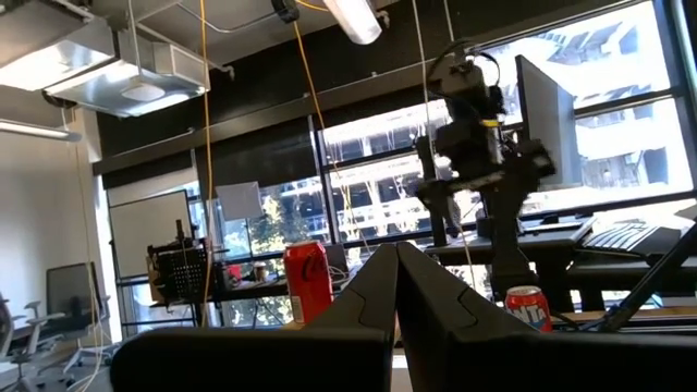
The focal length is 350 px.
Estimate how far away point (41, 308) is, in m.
3.211
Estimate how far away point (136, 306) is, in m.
3.585
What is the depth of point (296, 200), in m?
3.511
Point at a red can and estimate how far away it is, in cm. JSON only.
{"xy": [308, 278], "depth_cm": 52.2}
